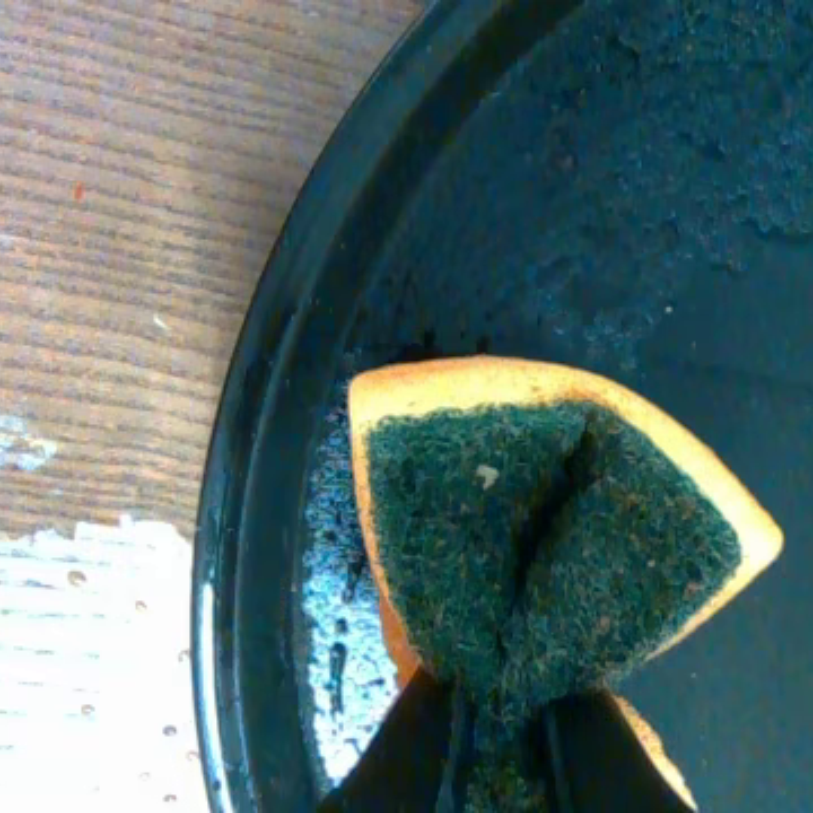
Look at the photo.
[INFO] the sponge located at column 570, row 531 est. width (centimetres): 4.4
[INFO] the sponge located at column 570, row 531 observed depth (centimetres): 8.9
